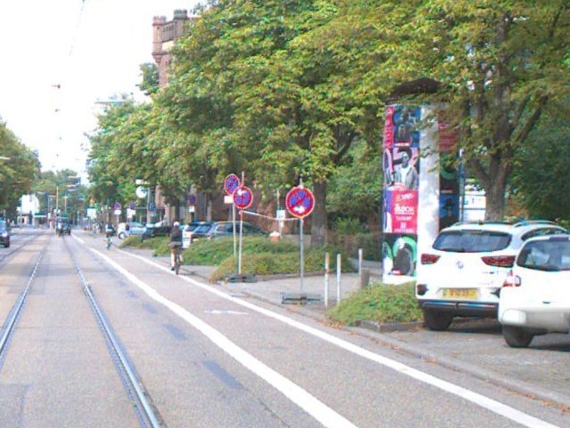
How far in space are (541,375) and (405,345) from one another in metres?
4.31

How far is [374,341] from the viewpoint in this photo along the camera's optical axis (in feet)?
68.3

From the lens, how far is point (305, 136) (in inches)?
1828

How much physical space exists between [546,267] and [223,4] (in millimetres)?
27203

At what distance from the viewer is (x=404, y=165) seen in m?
30.1

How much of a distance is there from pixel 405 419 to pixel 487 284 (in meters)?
10.0

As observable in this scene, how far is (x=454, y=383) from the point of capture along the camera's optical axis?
1520 cm

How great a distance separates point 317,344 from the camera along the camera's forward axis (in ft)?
65.0

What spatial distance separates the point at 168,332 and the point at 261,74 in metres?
22.9

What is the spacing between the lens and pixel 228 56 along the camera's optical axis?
44.2 m

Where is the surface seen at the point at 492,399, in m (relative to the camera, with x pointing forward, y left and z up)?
(13.91, -1.92, -1.65)

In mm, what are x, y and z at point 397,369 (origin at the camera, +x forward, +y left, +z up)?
(16489, -1242, -1665)

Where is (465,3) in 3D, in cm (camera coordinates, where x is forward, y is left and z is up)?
(2429, -292, 329)

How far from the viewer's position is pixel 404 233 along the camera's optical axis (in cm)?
3007

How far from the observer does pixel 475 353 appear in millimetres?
18721

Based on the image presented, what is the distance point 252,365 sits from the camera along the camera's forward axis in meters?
16.3

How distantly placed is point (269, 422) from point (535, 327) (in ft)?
28.6
